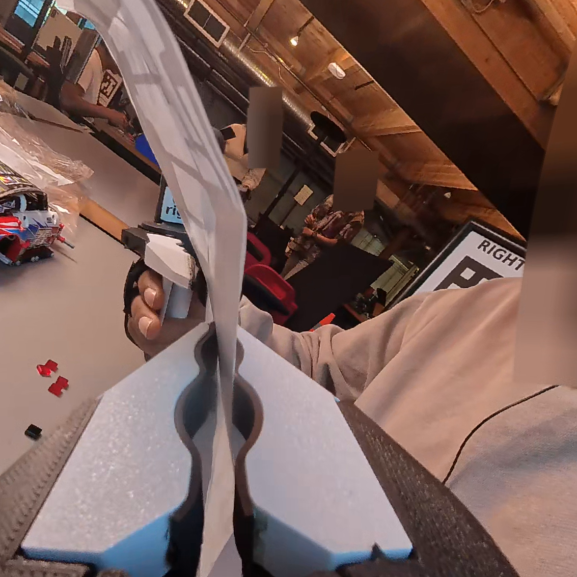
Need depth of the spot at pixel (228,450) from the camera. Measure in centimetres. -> 11.8 cm, roughly.
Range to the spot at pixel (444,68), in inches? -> Close to 166.5 in.
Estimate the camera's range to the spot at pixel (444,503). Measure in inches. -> Roughly 2.8 in from the viewpoint.
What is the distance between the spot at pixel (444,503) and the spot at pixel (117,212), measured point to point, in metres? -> Estimated: 0.804 m.
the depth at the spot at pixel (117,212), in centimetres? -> I'd say 77.0 cm.
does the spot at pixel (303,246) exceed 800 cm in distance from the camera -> no
